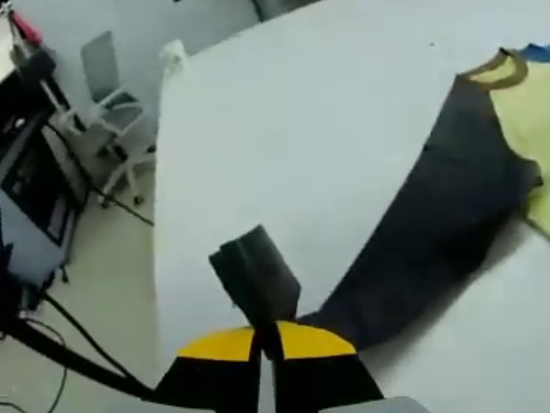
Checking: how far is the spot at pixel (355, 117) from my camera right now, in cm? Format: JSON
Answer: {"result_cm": 36.7}
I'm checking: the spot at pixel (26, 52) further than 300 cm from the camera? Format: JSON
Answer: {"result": false}
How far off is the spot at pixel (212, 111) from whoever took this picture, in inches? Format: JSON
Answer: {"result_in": 20.6}
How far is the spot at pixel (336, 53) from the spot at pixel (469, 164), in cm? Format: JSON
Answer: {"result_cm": 36.0}
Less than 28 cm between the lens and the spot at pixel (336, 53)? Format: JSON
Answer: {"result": false}
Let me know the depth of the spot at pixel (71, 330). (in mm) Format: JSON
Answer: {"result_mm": 1328}
